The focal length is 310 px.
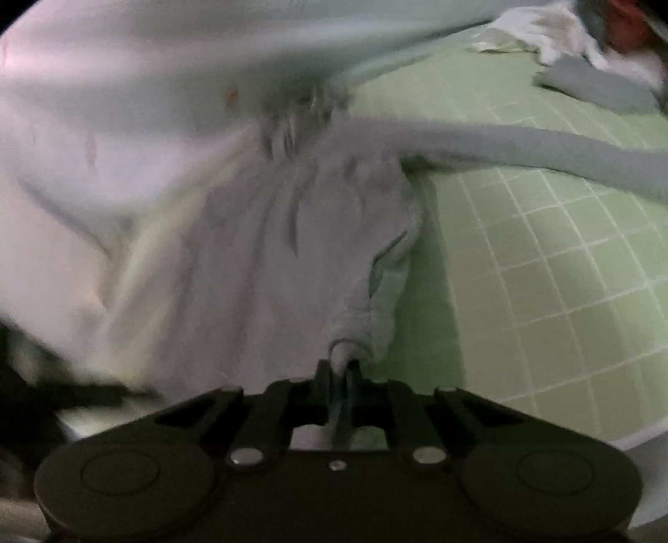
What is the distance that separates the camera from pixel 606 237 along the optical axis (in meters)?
0.17

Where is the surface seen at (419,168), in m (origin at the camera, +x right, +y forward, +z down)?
(0.080, 0.292, -0.122)

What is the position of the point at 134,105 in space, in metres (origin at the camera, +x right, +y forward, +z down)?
(-0.459, 0.504, -0.414)

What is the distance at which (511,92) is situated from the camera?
0.30 metres

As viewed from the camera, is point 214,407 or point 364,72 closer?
point 214,407

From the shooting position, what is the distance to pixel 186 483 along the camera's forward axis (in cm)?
4.3

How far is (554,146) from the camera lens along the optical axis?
8.08 inches

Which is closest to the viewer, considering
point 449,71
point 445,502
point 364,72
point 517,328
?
point 445,502

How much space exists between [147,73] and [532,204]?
713 millimetres

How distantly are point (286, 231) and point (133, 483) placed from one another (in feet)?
1.00

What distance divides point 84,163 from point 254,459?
922mm

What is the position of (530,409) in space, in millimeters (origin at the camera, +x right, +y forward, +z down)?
(108, 145, 67)

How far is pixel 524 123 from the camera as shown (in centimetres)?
26.7

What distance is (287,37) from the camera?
18.06 inches

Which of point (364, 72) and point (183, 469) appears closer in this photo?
point (183, 469)

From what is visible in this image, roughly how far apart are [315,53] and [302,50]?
2.7cm

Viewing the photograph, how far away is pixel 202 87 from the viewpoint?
52.0 cm

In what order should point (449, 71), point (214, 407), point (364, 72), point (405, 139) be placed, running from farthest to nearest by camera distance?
point (364, 72) → point (449, 71) → point (405, 139) → point (214, 407)

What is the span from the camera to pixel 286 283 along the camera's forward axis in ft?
0.95

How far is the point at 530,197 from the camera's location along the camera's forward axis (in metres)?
0.21

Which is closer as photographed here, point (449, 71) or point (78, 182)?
point (449, 71)

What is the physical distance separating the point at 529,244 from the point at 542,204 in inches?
1.65

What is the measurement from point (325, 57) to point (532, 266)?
0.57 metres
